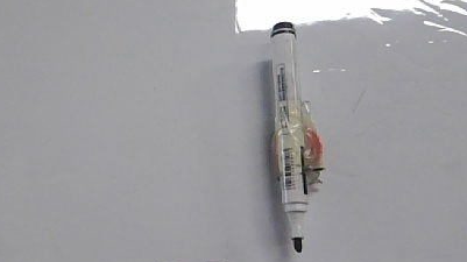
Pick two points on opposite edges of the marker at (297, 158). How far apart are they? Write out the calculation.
Real size ~ 12.6 cm
Endpoints: (289, 23), (303, 235)
Apparent size = sqrt((303 - 289)**2 + (235 - 23)**2) = 212 px
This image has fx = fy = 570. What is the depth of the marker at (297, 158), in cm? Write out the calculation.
Distance = focal length * real size / apparent size = 570 * 12.6 / 212 = 33.9 cm
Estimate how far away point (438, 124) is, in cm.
35.1
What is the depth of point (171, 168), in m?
0.345
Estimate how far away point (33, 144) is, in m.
0.350
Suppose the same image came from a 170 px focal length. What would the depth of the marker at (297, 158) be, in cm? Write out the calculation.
Distance = focal length * real size / apparent size = 170 * 12.6 / 212 = 10.1 cm
